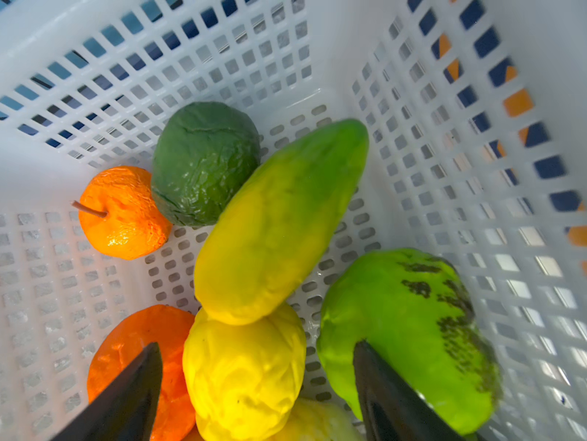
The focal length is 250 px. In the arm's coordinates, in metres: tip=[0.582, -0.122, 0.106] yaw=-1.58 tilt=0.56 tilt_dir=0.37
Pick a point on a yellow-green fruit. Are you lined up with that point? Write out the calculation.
Yellow-green fruit: pixel (279, 221)
Spot straight below the gripper: (266, 329)
Offset right in the image: about 0.010 m
Offset up in the image: about 0.047 m
Image right, in the arm's axes = (cos(yaw), sin(yaw)) = (cos(-1.58), sin(-1.58)) = (-0.009, -1.000)
Image up, in the arm's axes = (-sin(yaw), cos(yaw)) = (1.000, -0.009)
Move = offset right * image right + offset up * image up = 0.010 * (-0.009, -1.000) + 0.047 * (1.000, -0.009) = (0.047, -0.010) m
Target = tip + move = (0.582, -0.122) + (0.047, -0.010) = (0.629, -0.132) m
Distance to move = sqrt(0.047^2 + (-0.010)^2) = 0.048 m
Lined up (within 0.02 m)? 0.048 >= 0.02, so no
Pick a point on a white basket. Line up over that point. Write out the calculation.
White basket: pixel (27, 96)
Spot straight below the gripper: (266, 329)
Offset right in the image: about -0.114 m
Offset up in the image: about 0.105 m
Image right, in the arm's axes = (cos(yaw), sin(yaw)) = (cos(-1.58), sin(-1.58)) = (-0.009, -1.000)
Image up, in the arm's axes = (-sin(yaw), cos(yaw)) = (1.000, -0.009)
Move = offset right * image right + offset up * image up = -0.114 * (-0.009, -1.000) + 0.105 * (1.000, -0.009) = (0.106, 0.113) m
Target = tip + move = (0.582, -0.122) + (0.106, 0.113) = (0.688, -0.009) m
Distance to move = sqrt(0.106^2 + 0.113^2) = 0.155 m
Lined up before the move (within 0.02 m)? 0.155 >= 0.02, so no
